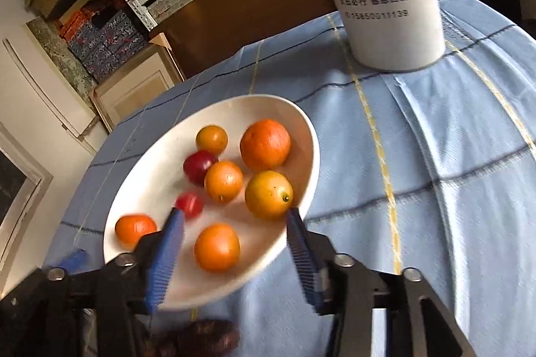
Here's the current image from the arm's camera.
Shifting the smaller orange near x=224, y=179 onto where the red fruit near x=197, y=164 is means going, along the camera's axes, 2.8 centimetres to the left, 1.1 centimetres up and 3.1 centimetres forward.
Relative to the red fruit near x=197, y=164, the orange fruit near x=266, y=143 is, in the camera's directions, 6.3 centimetres to the right, 2.0 centimetres up and 4.0 centimetres back.
